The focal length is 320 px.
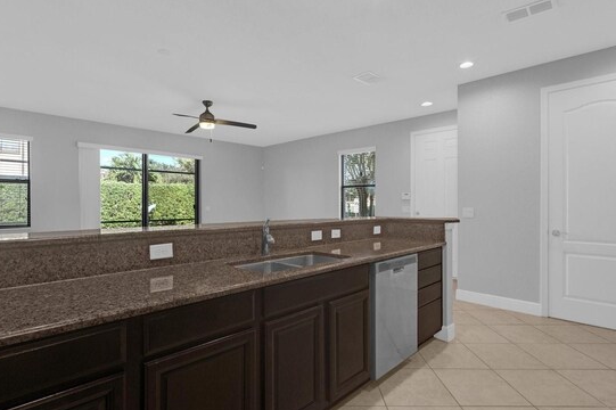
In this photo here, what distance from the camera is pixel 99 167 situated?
5826 millimetres

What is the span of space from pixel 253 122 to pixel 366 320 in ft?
15.7

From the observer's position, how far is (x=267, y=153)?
8.62 m

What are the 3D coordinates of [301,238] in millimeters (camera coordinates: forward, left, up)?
(2543, 58, -267)

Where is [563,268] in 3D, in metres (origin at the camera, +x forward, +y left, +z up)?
(3.49, -2.69, -0.67)

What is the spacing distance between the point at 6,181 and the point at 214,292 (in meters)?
5.79

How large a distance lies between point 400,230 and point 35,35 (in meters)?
3.87

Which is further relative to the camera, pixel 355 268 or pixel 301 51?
pixel 301 51

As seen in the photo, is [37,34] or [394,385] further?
[37,34]

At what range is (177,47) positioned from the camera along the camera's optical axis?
10.1 feet

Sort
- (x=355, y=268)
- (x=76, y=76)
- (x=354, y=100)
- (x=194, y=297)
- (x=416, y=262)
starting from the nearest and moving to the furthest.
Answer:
(x=194, y=297) < (x=355, y=268) < (x=416, y=262) < (x=76, y=76) < (x=354, y=100)

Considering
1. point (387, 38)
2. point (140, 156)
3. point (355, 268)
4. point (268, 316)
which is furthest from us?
point (140, 156)

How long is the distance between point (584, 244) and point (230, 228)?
3.57 m

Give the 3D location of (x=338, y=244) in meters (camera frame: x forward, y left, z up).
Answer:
(2.80, -0.26, -0.34)

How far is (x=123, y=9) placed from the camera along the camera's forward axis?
244cm

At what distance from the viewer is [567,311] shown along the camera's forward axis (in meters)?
3.47

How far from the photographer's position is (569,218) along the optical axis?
3452 mm

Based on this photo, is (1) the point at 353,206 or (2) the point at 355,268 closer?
(2) the point at 355,268

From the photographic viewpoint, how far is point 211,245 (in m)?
1.96

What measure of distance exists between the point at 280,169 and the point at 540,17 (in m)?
6.19

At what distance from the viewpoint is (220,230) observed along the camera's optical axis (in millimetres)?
1975

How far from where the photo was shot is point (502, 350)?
111 inches

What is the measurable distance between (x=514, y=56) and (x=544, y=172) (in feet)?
4.19
